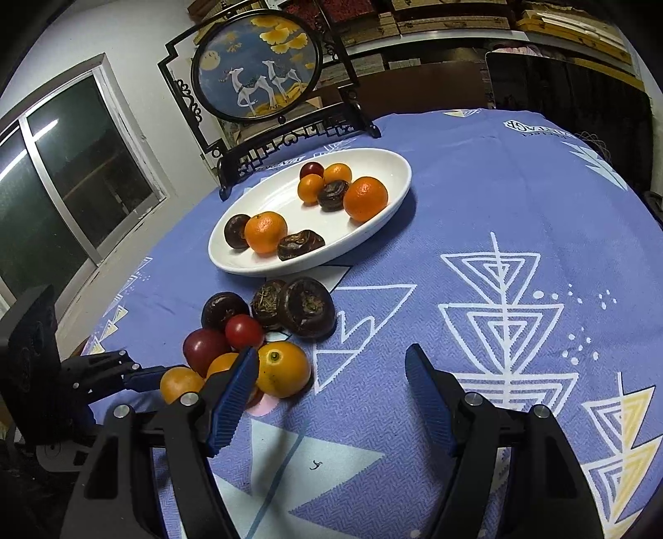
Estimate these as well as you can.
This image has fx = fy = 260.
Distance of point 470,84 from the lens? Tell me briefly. From the viewpoint of this photo, point 470,84 is 74.8 cm away.
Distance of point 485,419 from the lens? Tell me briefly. From the viewpoint of this photo, point 485,419 is 6.2 cm away.
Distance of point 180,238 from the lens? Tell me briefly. From the viewpoint of this photo, point 180,238 is 45.0 cm away.
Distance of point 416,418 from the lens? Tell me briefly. From the viewpoint of this photo, point 416,418 is 11.6 cm away.
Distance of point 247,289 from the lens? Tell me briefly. From the viewpoint of this photo, point 247,289 is 24.9 cm away.
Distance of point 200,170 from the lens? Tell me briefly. From the viewpoint of this photo, point 200,170 is 130.3 cm away.
